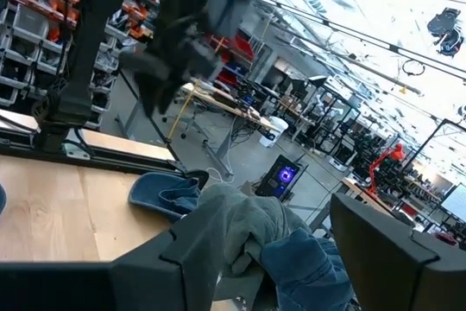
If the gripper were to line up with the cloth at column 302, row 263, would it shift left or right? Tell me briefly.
From what I can see, right.
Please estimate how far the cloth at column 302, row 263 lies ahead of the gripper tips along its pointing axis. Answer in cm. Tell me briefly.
Approx. 19.5 centimetres.
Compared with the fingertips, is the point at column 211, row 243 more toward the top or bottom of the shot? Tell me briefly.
The point at column 211, row 243 is nearer the bottom of the shot than the fingertips.
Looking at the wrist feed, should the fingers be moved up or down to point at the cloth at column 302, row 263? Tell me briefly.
It has to go down to point at the cloth at column 302, row 263.
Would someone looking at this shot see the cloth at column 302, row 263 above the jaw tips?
No.
